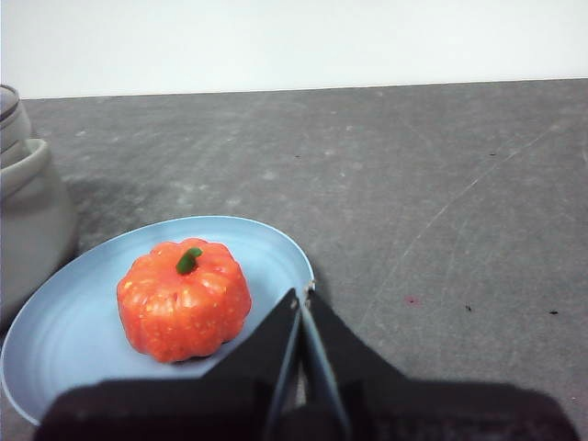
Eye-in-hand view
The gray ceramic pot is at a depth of 293 millimeters.
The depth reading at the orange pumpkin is 235 millimeters.
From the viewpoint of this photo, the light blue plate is 288 millimeters away.
